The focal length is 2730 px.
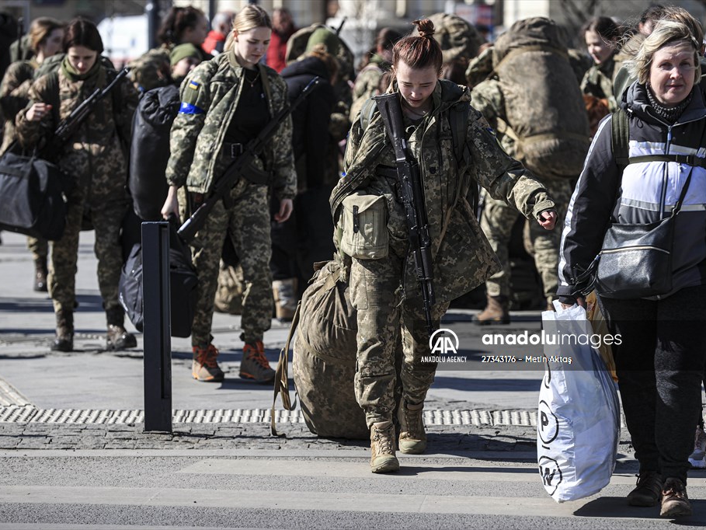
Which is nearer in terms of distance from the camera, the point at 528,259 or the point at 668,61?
the point at 668,61

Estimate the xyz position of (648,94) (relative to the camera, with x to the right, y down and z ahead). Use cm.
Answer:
(109, -63, 1003)

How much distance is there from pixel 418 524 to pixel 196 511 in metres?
0.96

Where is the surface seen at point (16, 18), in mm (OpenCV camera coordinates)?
(-3852, -2825, 31219)

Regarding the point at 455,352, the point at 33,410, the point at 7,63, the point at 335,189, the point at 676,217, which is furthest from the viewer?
the point at 7,63

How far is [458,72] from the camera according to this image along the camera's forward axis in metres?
19.3

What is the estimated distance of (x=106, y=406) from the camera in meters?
14.0

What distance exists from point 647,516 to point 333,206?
2.36 meters

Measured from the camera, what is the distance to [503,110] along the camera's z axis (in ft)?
59.0

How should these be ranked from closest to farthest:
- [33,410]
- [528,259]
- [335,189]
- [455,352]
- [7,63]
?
[335,189], [33,410], [455,352], [528,259], [7,63]

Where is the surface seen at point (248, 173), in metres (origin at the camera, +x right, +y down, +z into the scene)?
(-0.57, -0.50, 14.86)

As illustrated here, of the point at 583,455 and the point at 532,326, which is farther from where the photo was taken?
the point at 532,326

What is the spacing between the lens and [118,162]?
56.3ft

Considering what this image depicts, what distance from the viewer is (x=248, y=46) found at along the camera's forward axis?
572 inches

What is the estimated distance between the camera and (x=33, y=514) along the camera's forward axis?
10328 millimetres

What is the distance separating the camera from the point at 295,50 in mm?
22203

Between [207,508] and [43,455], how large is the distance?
69.6 inches

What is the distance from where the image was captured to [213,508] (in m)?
10.5

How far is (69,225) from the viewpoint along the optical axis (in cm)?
1723

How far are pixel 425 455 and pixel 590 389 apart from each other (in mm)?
1943

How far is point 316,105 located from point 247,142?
12.8ft

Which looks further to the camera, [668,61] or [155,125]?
[155,125]

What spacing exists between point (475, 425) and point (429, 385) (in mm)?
1162
